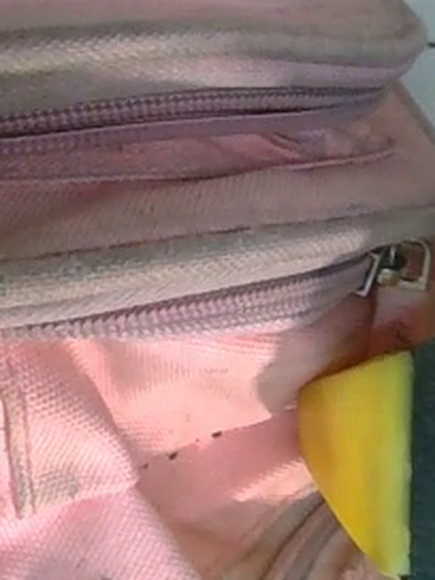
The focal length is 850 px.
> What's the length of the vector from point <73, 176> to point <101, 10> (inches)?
roughly 1.1 inches
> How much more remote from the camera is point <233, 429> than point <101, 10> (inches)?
roughly 1.3 inches
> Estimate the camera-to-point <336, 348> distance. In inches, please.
roughly 5.8 inches
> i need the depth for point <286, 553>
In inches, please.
roughly 6.0 inches
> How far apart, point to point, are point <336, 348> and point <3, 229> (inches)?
roughly 2.6 inches
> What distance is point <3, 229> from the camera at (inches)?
roughly 4.1 inches
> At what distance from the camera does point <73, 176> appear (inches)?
roughly 4.4 inches
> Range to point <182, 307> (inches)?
roughly 4.0 inches
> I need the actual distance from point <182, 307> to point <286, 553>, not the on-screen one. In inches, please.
roughly 2.8 inches
